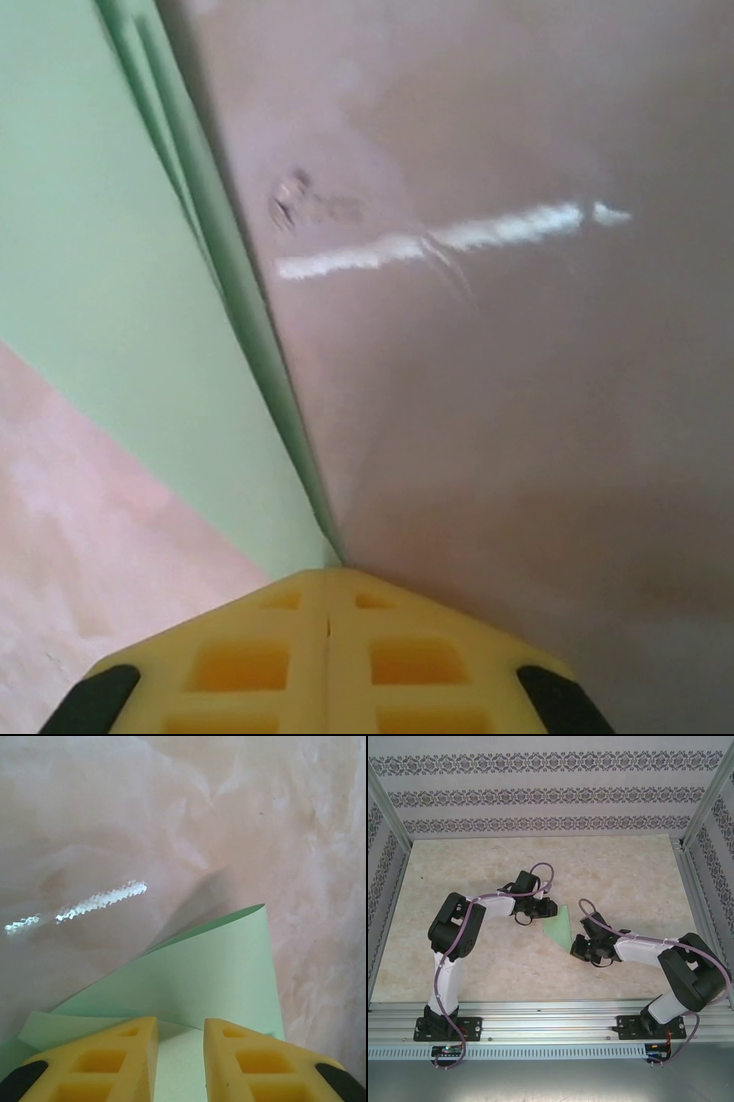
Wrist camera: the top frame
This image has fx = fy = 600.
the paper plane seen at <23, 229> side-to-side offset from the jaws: Left by 56 mm
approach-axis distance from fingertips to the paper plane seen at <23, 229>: 40 mm
